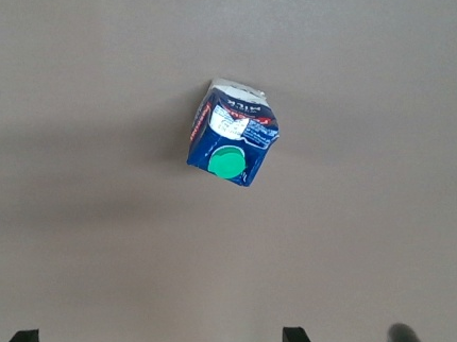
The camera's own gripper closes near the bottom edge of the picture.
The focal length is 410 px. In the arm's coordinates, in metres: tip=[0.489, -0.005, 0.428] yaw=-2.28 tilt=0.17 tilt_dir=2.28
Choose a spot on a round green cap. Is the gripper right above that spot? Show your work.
Round green cap: pixel (226, 161)
Spot straight below the gripper: (184, 142)
Error right in the picture: about 0.043 m
Error up in the picture: about 0.017 m, ignoring height (the point only appears below the landing spot because of the viewpoint)
Picture right, in the arm's axes = (cos(yaw), sin(yaw)) = (cos(-2.28), sin(-2.28)) = (-0.651, -0.759)
Picture up, in the arm's axes = (-sin(yaw), cos(yaw)) = (0.759, -0.651)
Move = error right * picture right + error up * picture up = 0.043 * (-0.651, -0.759) + 0.017 * (0.759, -0.651) = (-0.015, -0.044) m
Goal = tip + move = (0.489, -0.005) + (-0.015, -0.044) = (0.474, -0.049) m
Distance to move = sqrt((-0.015)^2 + (-0.044)^2) = 0.046 m
Lined up (within 0.02 m)? 0.046 >= 0.02, so no
